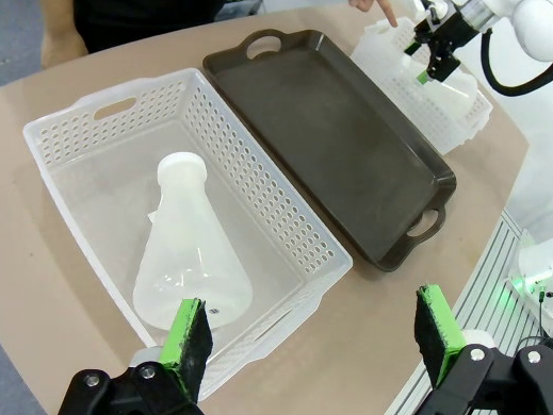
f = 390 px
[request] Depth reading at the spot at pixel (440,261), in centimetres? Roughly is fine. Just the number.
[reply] 55
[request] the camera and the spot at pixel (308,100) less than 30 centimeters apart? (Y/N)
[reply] N
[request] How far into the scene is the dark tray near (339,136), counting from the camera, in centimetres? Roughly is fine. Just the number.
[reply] 58
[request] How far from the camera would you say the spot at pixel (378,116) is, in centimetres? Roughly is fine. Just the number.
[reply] 65
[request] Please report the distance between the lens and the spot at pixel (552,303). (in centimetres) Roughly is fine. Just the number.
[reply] 80
